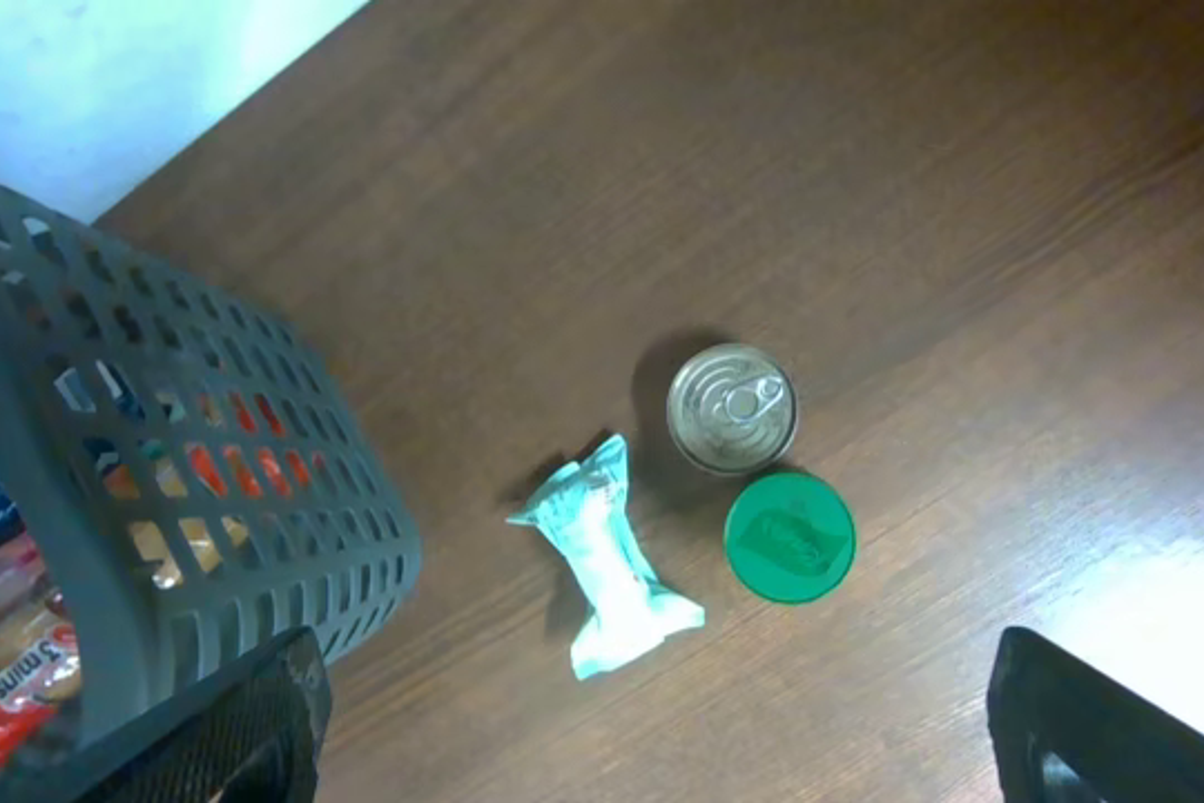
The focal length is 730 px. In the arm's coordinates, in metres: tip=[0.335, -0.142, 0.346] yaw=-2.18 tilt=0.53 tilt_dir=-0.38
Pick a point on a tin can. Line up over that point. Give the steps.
Tin can: at (730, 409)
Going straight down, the gripper lands at: (737, 514)
Error right in the image ≈ -0.006 m
Error up in the image ≈ 0.057 m
Image right, in the arm's axes = (cos(yaw), sin(yaw)) = (cos(-2.18), sin(-2.18)) = (-0.572, -0.820)
Image up, in the arm's axes = (-sin(yaw), cos(yaw)) = (0.820, -0.572)
Move = error right * image right + error up * image up = -0.006 * (-0.572, -0.820) + 0.057 * (0.820, -0.572) = (0.050, -0.028) m
Target = tip + move = (0.335, -0.142) + (0.050, -0.028) = (0.385, -0.170) m
Distance to move = sqrt(0.050^2 + (-0.028)^2) = 0.057 m
Lined up to begin with (within 0.02 m)? 0.057 >= 0.02, so no
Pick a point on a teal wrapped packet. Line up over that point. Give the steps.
Teal wrapped packet: at (607, 558)
Going straight down, the gripper lands at: (737, 514)
Error right in the image ≈ -0.076 m
Error up in the image ≈ -0.029 m
Image right, in the arm's axes = (cos(yaw), sin(yaw)) = (cos(-2.18), sin(-2.18)) = (-0.572, -0.820)
Image up, in the arm's axes = (-sin(yaw), cos(yaw)) = (0.820, -0.572)
Move = error right * image right + error up * image up = -0.076 * (-0.572, -0.820) + (-0.029) * (0.820, -0.572) = (0.020, 0.079) m
Target = tip + move = (0.335, -0.142) + (0.020, 0.079) = (0.355, -0.063) m
Distance to move = sqrt(0.020^2 + 0.079^2) = 0.081 m
Lined up to begin with (within 0.02 m)? 0.081 >= 0.02, so no
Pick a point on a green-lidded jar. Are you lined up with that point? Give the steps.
Green-lidded jar: at (790, 536)
Going straight down, the gripper lands at: (737, 514)
Error right in the image ≈ 0.026 m
Error up in the image ≈ -0.010 m
Image right, in the arm's axes = (cos(yaw), sin(yaw)) = (cos(-2.18), sin(-2.18)) = (-0.572, -0.820)
Image up, in the arm's axes = (-sin(yaw), cos(yaw)) = (0.820, -0.572)
Move = error right * image right + error up * image up = 0.026 * (-0.572, -0.820) + (-0.010) * (0.820, -0.572) = (-0.023, -0.016) m
Target = tip + move = (0.335, -0.142) + (-0.023, -0.016) = (0.312, -0.158) m
Distance to move = sqrt((-0.023)^2 + (-0.016)^2) = 0.028 m
Lined up (within 0.02 m)? 0.028 >= 0.02, so no
